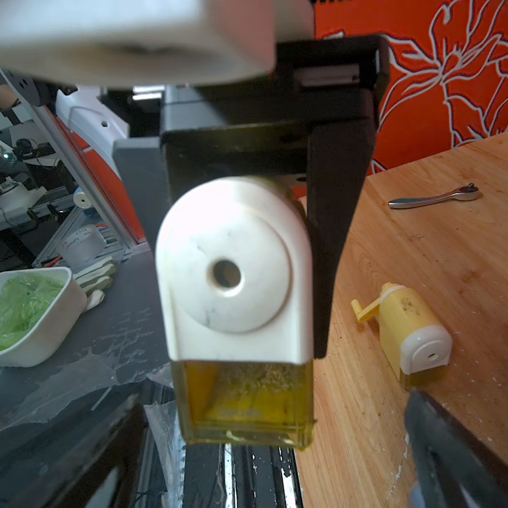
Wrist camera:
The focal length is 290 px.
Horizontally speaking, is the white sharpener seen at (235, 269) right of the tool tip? No.
